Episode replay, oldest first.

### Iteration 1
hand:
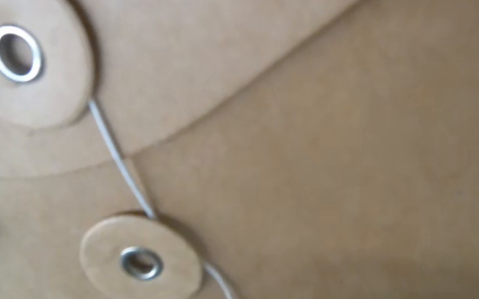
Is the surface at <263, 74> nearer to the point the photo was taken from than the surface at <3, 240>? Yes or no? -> yes
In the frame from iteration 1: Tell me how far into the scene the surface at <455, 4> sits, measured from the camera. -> 5.1 centimeters
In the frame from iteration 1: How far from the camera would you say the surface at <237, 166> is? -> 6.8 centimeters

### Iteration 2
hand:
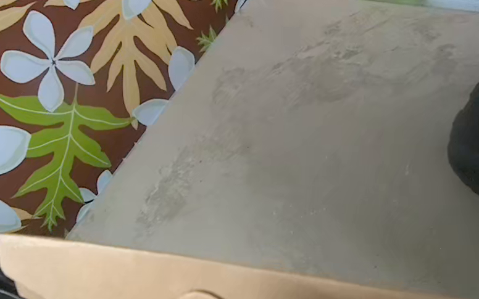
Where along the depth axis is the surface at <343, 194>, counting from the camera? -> 50.0 centimeters
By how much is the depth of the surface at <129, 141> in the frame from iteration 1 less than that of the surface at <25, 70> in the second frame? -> 56.1 centimeters
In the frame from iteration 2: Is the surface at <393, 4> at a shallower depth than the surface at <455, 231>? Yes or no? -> no
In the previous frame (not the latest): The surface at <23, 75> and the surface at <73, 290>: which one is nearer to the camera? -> the surface at <23, 75>
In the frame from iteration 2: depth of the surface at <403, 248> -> 43.6 centimeters
